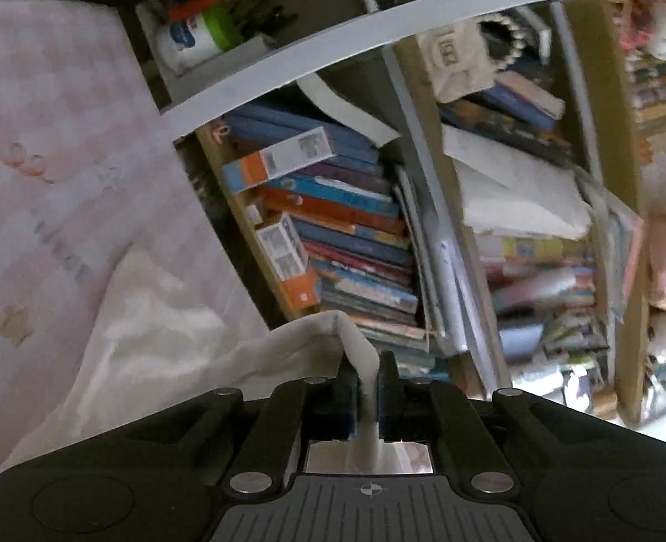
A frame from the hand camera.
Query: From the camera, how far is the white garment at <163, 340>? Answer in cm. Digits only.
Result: 36.9
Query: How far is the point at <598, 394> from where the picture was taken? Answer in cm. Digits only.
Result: 76.2
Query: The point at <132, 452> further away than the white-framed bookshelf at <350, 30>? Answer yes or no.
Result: no
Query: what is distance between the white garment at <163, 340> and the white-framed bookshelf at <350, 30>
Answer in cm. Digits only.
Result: 38.7
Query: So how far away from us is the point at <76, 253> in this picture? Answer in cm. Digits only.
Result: 29.9
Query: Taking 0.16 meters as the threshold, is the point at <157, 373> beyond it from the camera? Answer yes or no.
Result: yes
